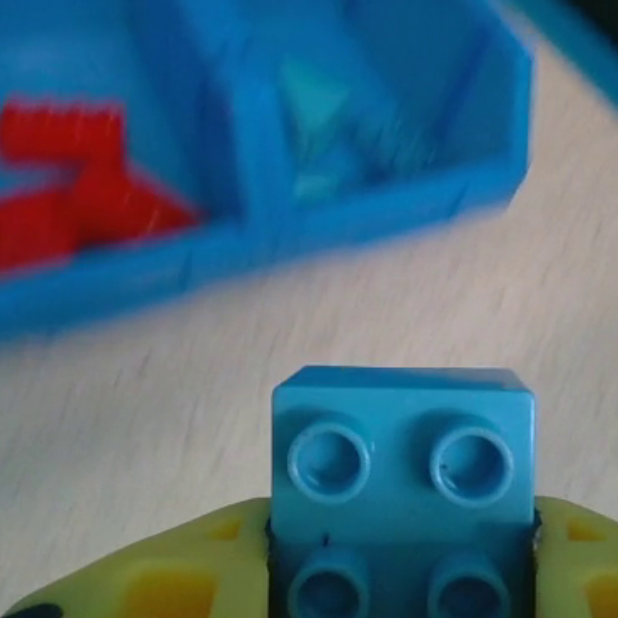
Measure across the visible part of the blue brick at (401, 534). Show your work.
Actual span ≈ 3.2 cm
Edges: (273, 534), (531, 534)
Span in pixels = 531 - 273 = 258 px
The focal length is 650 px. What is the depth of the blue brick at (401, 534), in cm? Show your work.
Distance = focal length · actual span / span in pixels = 650 · 3.2 / 258 = 8.1 cm
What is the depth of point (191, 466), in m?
0.302
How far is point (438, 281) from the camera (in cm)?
38.7
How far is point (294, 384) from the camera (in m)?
0.079
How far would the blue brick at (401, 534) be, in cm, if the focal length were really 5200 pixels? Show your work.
Distance = focal length · actual span / span in pixels = 5200 · 3.2 / 258 = 64.5 cm
